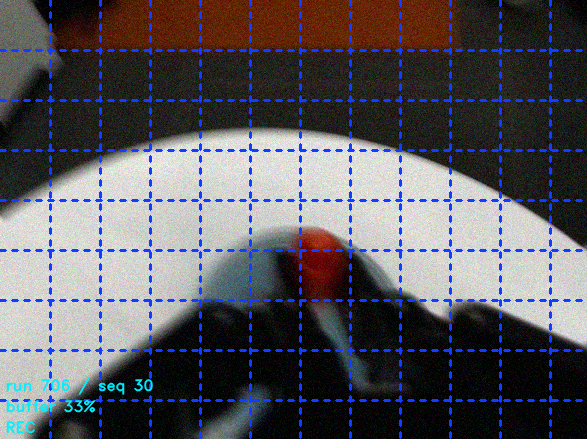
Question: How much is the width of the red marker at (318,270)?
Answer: 1.3 centimetres

